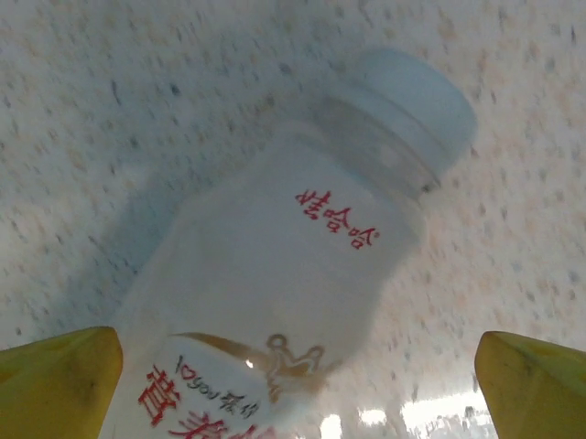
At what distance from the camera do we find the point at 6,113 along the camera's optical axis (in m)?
0.15

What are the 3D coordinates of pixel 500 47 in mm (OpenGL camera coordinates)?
(74, 61, -126)

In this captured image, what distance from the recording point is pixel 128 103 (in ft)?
0.47

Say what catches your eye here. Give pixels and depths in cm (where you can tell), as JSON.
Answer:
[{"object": "cloudy white-capped bottle", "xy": [293, 247]}, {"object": "speckled table", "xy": [110, 110], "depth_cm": 14.5}]

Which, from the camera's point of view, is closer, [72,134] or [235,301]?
[235,301]

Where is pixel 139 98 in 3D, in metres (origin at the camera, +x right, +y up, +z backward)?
(-0.062, 0.049, -0.143)

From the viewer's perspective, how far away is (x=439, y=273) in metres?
0.14

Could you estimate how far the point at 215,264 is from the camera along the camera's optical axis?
10.7 centimetres

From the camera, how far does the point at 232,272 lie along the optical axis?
105 mm

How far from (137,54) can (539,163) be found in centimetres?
15.9

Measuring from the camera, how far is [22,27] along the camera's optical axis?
0.14 meters

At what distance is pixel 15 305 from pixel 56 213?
0.160 feet

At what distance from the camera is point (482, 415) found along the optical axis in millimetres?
142

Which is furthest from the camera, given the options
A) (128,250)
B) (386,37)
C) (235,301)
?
(128,250)

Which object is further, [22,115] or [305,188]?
[22,115]

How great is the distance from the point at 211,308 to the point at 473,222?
10.0 centimetres

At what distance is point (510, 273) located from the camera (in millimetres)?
134

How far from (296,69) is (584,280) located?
134 millimetres
